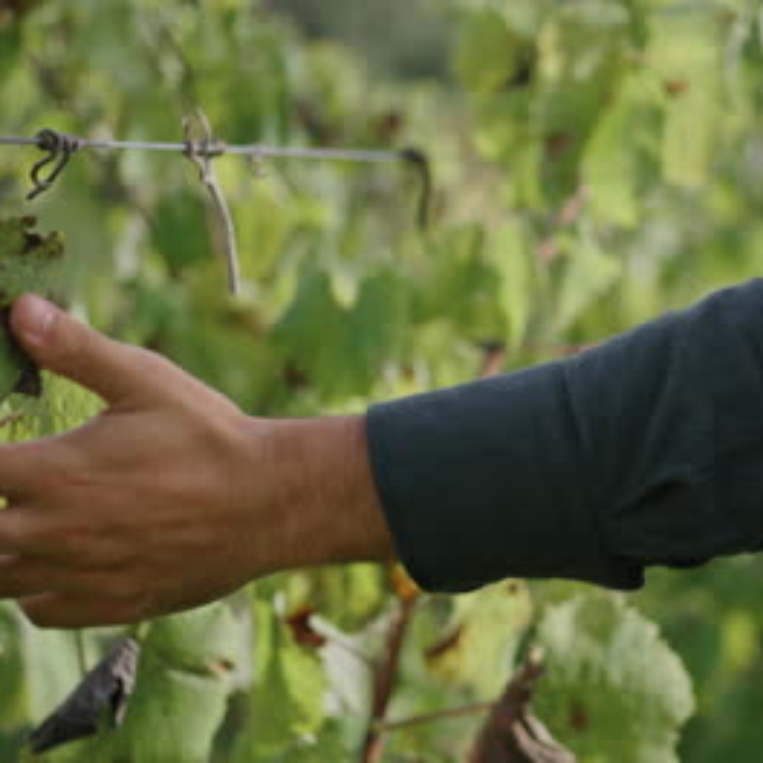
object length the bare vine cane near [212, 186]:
8.3 cm
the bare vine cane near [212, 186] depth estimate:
95.2 cm
